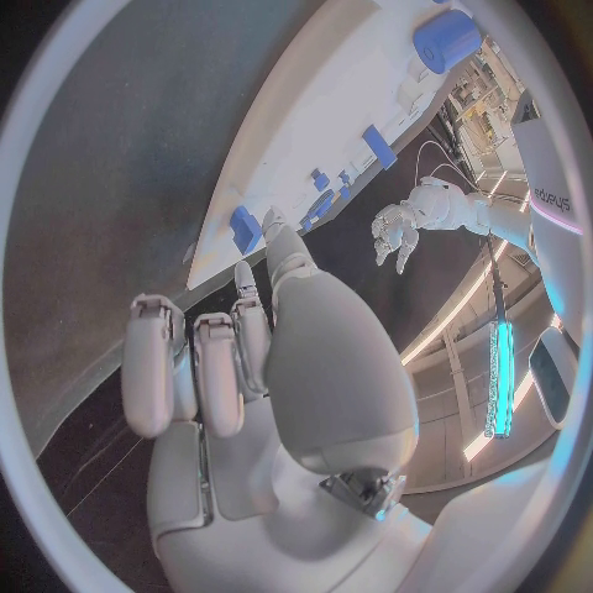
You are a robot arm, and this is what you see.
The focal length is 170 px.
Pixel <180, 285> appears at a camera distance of 15 centimetres.
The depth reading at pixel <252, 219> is 12 centimetres.
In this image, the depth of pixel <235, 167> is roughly 8 centimetres.
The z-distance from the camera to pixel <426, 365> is 228 centimetres.
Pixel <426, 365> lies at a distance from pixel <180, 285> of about 344 centimetres.
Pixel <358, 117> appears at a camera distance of 9 centimetres.
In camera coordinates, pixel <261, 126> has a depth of 6 centimetres.
